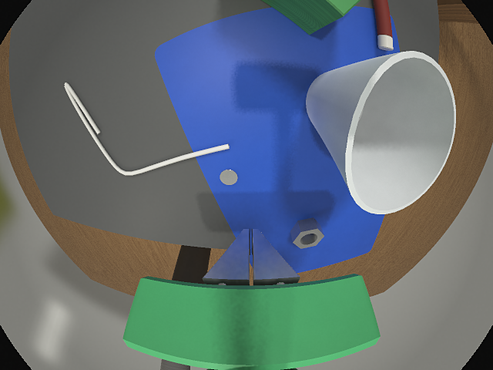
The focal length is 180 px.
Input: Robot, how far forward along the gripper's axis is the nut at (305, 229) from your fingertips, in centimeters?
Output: 4.1 cm.
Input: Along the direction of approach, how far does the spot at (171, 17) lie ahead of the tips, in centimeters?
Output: 6.1 cm.
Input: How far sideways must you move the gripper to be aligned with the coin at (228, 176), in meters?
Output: 0.023 m to the left.
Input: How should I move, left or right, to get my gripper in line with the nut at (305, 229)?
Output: Right.
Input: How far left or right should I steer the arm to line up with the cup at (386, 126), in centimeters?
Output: 11.5 cm to the right.
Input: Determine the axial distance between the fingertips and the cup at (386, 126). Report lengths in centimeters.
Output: 2.2 cm.
